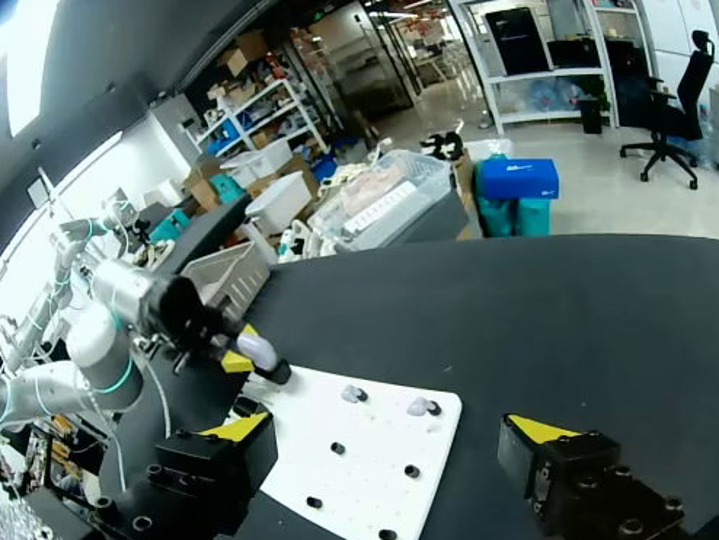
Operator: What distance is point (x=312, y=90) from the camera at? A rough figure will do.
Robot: 3.0 metres
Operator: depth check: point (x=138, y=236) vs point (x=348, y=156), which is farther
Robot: Point (x=348, y=156)
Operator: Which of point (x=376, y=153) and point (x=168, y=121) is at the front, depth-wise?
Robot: Point (x=376, y=153)
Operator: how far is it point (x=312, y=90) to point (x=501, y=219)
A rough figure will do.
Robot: 2.7 metres
